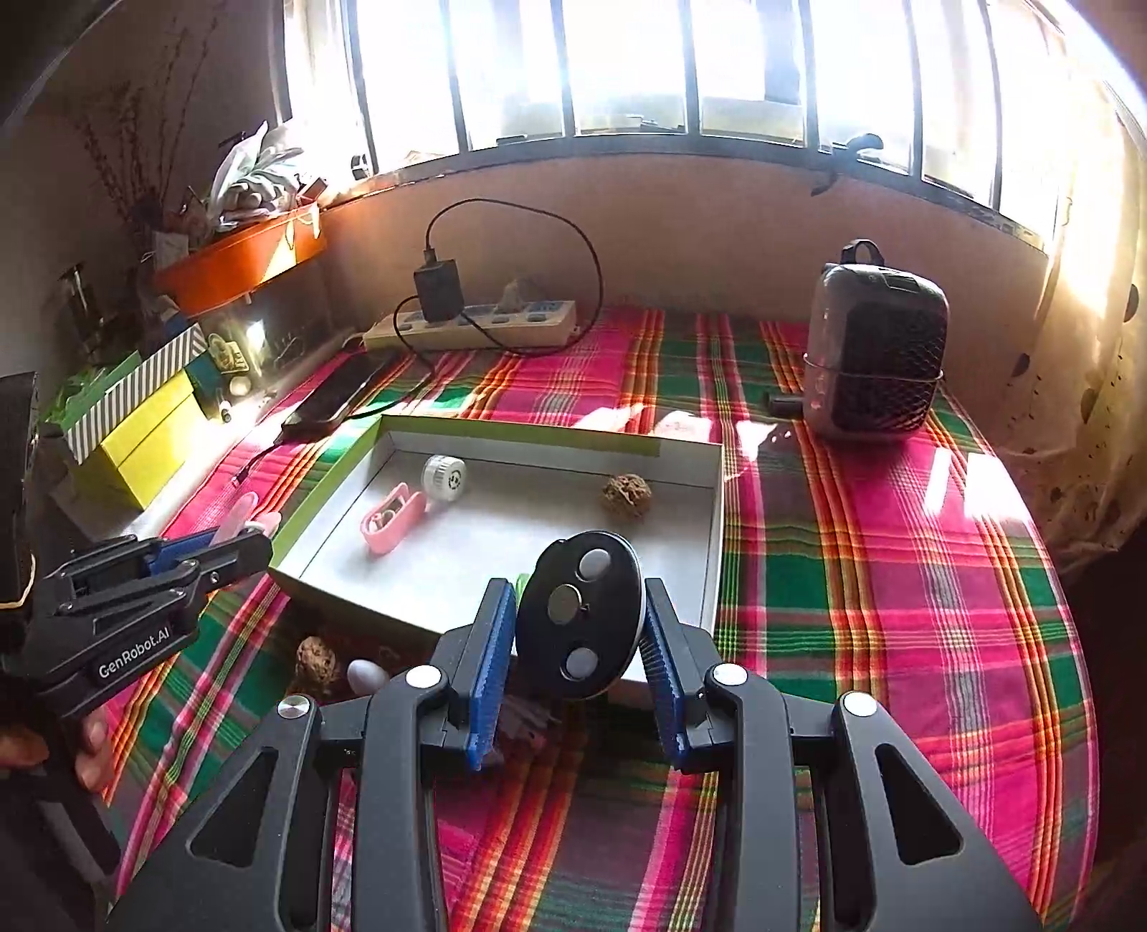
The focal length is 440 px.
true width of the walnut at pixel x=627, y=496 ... 2.7 cm
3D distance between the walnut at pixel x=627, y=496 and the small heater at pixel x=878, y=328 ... 20.1 cm
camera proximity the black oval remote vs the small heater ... The black oval remote
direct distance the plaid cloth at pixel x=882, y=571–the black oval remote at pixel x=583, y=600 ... 20.3 cm
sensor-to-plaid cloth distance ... 20.5 cm
